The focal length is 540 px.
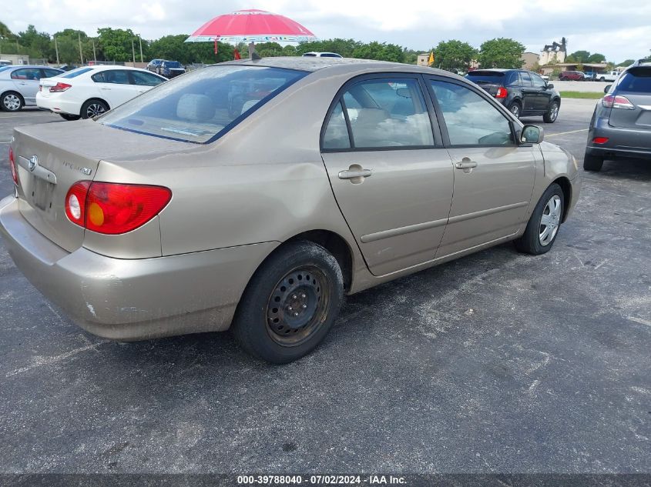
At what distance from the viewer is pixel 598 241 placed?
530cm

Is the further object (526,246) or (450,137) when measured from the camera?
(526,246)

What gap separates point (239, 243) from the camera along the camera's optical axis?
245 centimetres

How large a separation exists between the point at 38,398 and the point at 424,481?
181cm

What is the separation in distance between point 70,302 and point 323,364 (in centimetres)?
131

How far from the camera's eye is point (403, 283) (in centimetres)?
408

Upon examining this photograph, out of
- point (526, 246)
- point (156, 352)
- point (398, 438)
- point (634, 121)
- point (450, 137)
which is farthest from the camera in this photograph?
point (634, 121)

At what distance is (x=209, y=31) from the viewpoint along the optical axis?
38.9 feet

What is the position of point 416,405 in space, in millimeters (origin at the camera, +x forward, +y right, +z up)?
(2604, 436, -775)

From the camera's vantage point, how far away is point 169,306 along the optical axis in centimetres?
234

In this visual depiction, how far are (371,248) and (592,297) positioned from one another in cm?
192

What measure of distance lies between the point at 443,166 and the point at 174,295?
6.23 feet

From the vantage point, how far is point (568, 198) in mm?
4879

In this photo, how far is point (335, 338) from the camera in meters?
3.23

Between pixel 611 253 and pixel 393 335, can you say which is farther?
pixel 611 253

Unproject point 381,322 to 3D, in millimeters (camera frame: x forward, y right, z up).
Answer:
(3443, 356, -503)

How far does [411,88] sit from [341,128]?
76cm

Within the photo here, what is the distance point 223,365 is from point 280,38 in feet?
32.5

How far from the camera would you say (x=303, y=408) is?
2.56 m

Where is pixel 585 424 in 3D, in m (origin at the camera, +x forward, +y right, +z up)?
(2.51, 1.20, -0.84)

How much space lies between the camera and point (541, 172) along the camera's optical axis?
4.33 m

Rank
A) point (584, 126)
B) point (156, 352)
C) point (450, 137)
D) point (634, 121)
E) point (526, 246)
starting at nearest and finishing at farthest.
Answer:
point (156, 352) → point (450, 137) → point (526, 246) → point (634, 121) → point (584, 126)

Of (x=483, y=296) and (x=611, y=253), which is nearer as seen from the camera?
(x=483, y=296)
